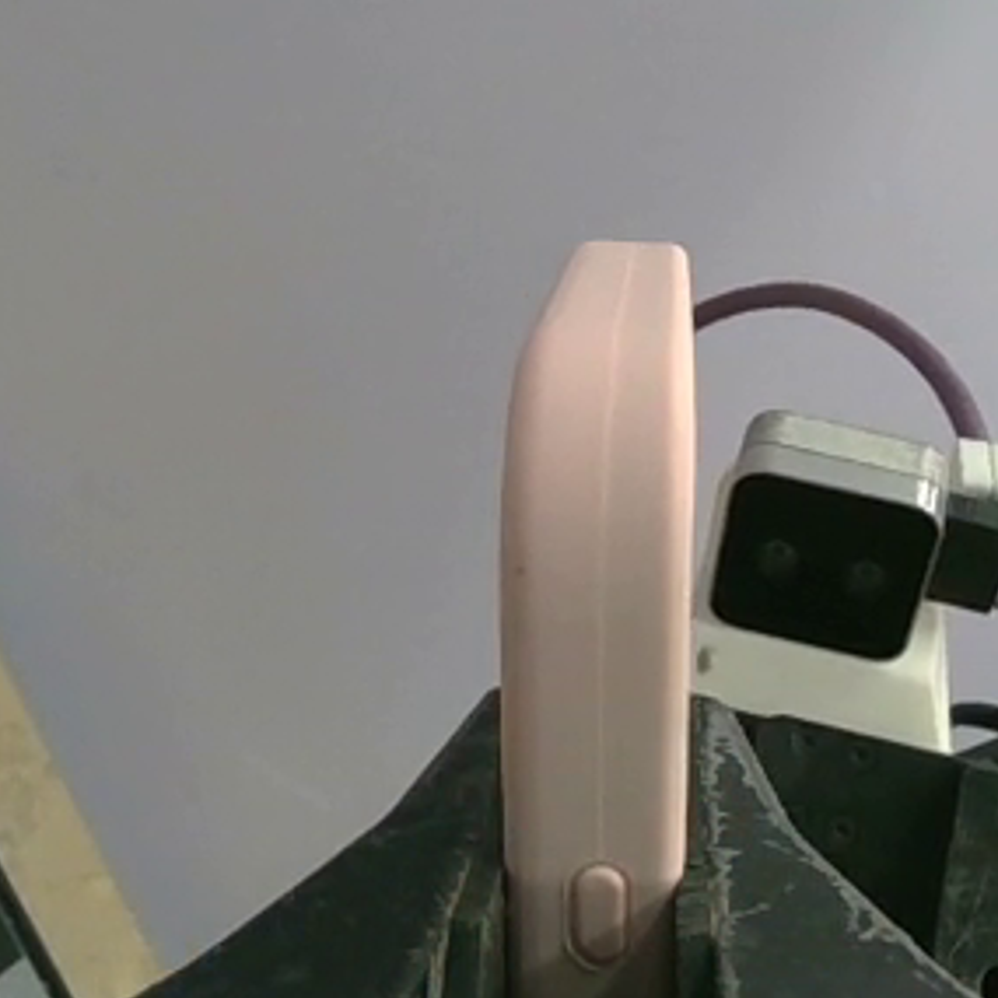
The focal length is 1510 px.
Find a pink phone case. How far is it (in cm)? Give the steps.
Position in the image: (600, 428)
Endpoints: (507, 770), (686, 774)
Size in the image = √((686 - 507)² + (774 - 770)²) = 179 px
Actual size ≈ 1.2 cm
Depth = focal length · actual size / size in the image = 1510 · 1.2 / 179 = 10.1 cm
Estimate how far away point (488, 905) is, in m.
0.095
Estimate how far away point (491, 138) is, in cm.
85.4
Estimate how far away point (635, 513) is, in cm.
9.8
